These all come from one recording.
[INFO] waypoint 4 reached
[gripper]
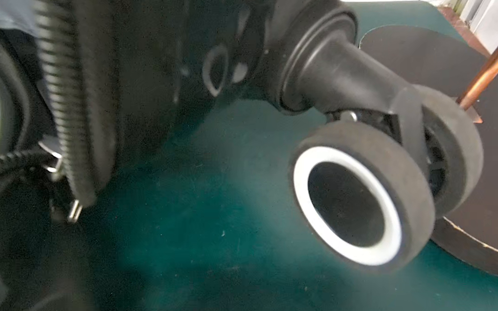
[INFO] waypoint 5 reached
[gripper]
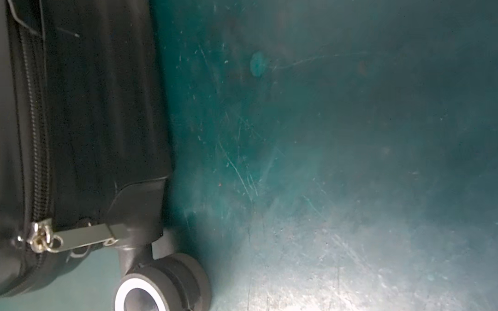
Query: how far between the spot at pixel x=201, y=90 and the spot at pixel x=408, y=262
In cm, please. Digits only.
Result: 17.0
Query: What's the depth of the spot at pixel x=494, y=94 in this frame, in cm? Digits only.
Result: 16.2
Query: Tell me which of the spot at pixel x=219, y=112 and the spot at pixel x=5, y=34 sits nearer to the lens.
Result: spot at pixel x=5, y=34
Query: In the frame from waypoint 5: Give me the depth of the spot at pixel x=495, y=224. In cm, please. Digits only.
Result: 15.9
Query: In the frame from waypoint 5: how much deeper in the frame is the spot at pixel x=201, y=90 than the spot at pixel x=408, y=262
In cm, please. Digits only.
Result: 6.2
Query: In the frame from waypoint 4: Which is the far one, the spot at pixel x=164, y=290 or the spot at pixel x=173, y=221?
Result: spot at pixel x=173, y=221
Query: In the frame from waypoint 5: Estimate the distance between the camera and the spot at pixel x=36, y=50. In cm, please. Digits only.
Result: 15.4
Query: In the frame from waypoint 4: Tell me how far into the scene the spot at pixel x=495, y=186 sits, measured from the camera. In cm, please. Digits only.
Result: 21.4
